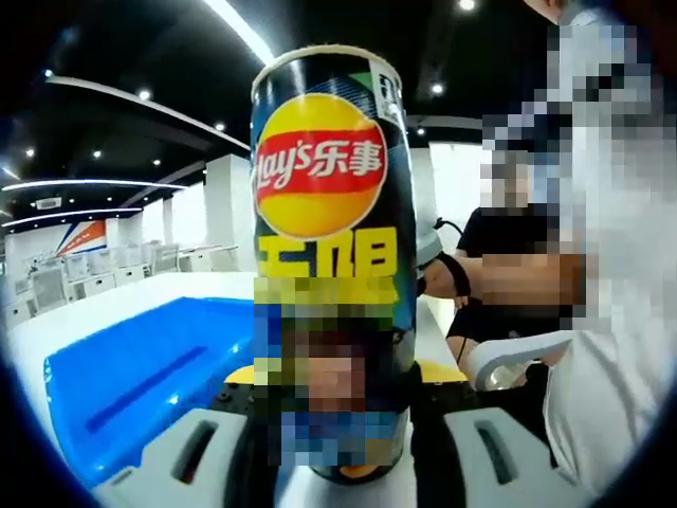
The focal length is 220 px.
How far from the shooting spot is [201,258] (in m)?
2.511

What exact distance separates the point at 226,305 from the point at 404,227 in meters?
0.222

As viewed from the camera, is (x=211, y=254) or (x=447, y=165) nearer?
(x=211, y=254)

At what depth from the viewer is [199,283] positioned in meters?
0.649

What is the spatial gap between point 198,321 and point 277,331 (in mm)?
242

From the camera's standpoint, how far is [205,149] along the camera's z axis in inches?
130.72

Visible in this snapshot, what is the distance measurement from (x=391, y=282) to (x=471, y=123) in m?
4.383

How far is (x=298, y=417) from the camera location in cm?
6.1

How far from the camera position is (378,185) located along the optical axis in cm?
6.2

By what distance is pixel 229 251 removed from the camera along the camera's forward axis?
3307 millimetres

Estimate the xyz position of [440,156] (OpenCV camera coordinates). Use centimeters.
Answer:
(180.0, -194.2, 367.0)

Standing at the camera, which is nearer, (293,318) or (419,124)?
(293,318)

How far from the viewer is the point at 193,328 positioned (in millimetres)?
227

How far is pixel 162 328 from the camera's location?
182 millimetres

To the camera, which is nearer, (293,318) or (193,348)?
(293,318)

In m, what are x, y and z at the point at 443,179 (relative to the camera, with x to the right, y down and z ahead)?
(1.819, -1.465, 3.701)

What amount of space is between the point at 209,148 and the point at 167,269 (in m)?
2.689

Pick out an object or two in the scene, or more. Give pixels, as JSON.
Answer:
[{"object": "white sleeve", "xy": [614, 360]}, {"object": "blue box", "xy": [138, 370]}]
